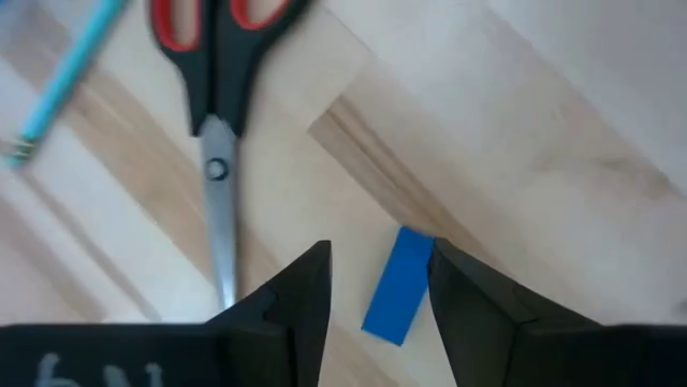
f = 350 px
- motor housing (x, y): Not found
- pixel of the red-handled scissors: [215, 65]
